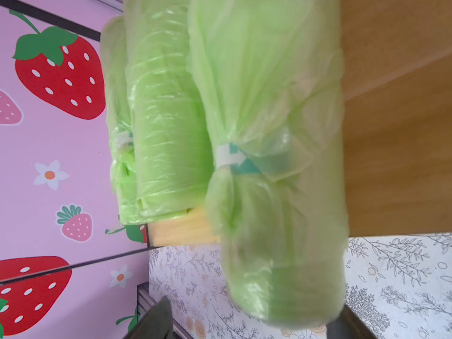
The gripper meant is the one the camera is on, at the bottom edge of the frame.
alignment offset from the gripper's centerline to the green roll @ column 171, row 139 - 1.5 inches left, 2.2 inches up
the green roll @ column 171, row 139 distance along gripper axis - 1.8 inches
